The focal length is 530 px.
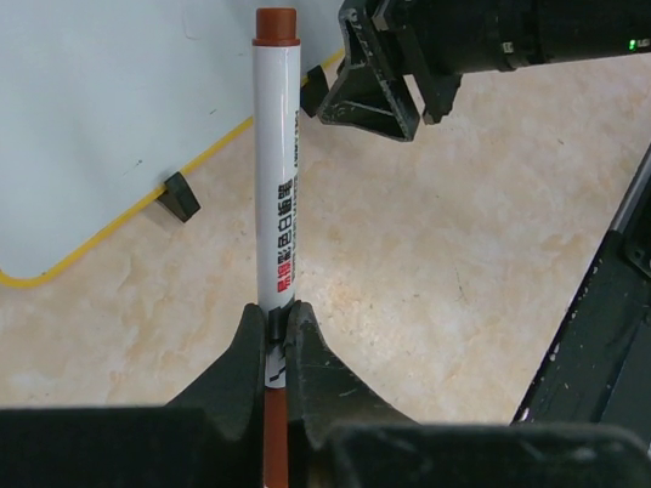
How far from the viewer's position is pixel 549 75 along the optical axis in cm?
54.8

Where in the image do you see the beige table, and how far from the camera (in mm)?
[437, 236], 454 mm

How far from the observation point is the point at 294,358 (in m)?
0.10

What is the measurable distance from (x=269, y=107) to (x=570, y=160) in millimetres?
485

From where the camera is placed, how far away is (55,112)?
0.28 m

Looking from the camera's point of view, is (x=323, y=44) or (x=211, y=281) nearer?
(x=211, y=281)

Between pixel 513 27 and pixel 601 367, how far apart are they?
334 millimetres

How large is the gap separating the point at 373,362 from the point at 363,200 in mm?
130

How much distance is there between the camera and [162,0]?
1.016 feet

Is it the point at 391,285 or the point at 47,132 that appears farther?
the point at 391,285

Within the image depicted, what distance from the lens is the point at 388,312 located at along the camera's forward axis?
16.53 inches

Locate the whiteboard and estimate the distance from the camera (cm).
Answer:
(24, 90), 26.8 cm

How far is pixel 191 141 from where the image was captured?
36.0 cm

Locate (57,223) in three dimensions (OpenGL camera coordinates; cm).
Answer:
(-16.4, 1.2, -30.7)

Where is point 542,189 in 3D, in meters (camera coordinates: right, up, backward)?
(0.201, 0.050, -0.508)

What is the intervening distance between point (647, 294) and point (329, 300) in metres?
0.32

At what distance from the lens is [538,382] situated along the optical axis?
1.489 ft

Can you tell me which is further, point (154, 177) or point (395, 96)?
point (154, 177)

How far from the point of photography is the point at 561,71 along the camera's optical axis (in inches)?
21.93

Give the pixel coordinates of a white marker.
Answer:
(278, 163)
